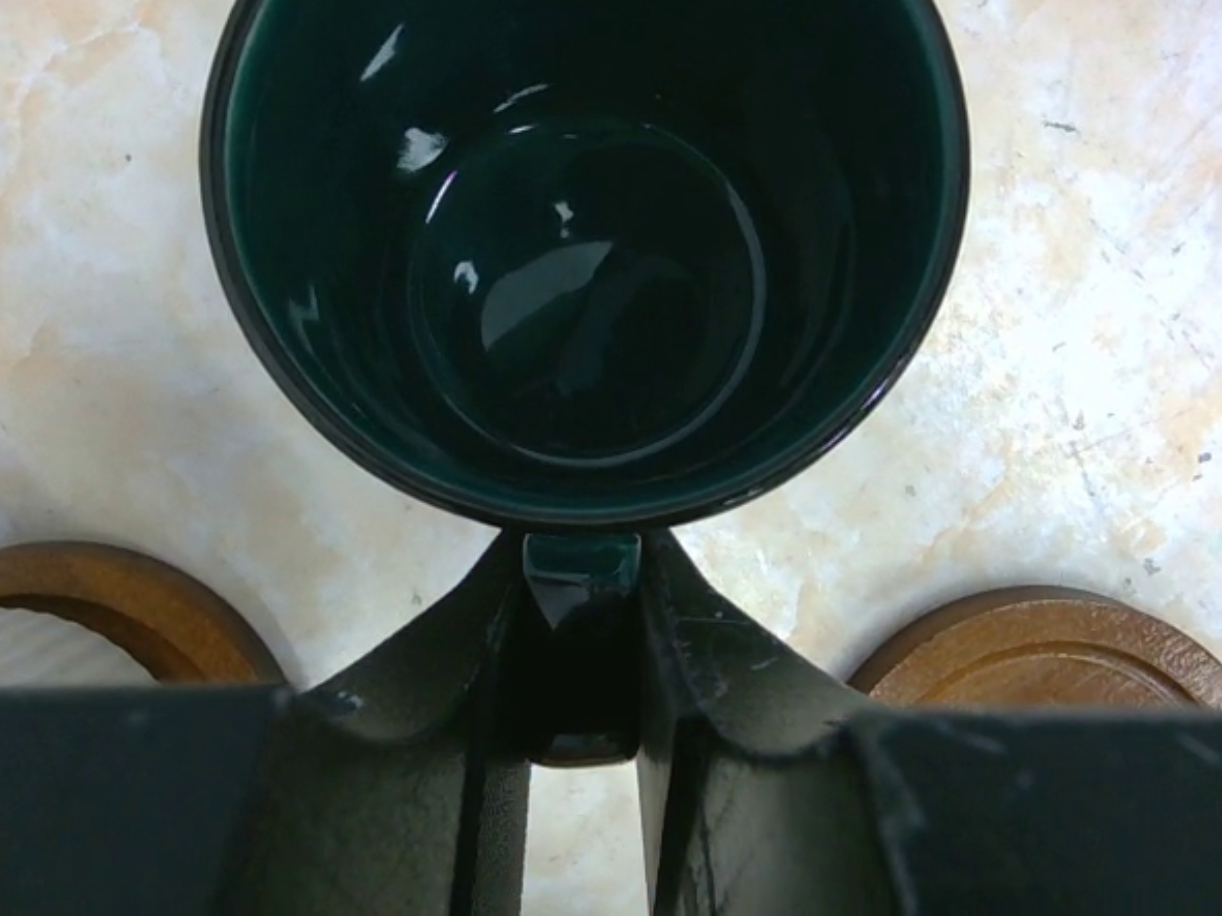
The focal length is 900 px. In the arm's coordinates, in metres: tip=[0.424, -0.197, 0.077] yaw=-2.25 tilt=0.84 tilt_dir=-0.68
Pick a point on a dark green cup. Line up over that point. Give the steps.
Dark green cup: pixel (586, 139)
Going straight down, the gripper lands at: (585, 535)
Offset right in the image ≈ 0.000 m
Offset up in the image ≈ 0.068 m
Image right, in the arm's axes = (cos(yaw), sin(yaw)) = (cos(-2.25), sin(-2.25)) = (-0.628, -0.778)
Image up, in the arm's axes = (-sin(yaw), cos(yaw)) = (0.778, -0.628)
Move = offset right * image right + offset up * image up = 0.000 * (-0.628, -0.778) + 0.068 * (0.778, -0.628) = (0.053, -0.043) m
Goal = tip + move = (0.424, -0.197) + (0.053, -0.043) = (0.477, -0.240) m
Length of the move = sqrt(0.053^2 + (-0.043)^2) = 0.068 m
Lined up before moving (within 0.02 m)? 0.068 >= 0.02, so no
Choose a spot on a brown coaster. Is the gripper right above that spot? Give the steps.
Brown coaster: pixel (1036, 646)
Going straight down, the gripper lands at: (585, 535)
Offset right in the image ≈ 0.102 m
Offset up in the image ≈ -0.033 m
Image right, in the arm's axes = (cos(yaw), sin(yaw)) = (cos(-2.25), sin(-2.25)) = (-0.628, -0.778)
Image up, in the arm's axes = (-sin(yaw), cos(yaw)) = (0.778, -0.628)
Move = offset right * image right + offset up * image up = 0.102 * (-0.628, -0.778) + (-0.033) * (0.778, -0.628) = (-0.090, -0.059) m
Goal = tip + move = (0.424, -0.197) + (-0.090, -0.059) = (0.334, -0.256) m
Length of the move = sqrt((-0.090)^2 + (-0.059)^2) = 0.108 m
Lined up (within 0.02 m)? 0.108 >= 0.02, so no
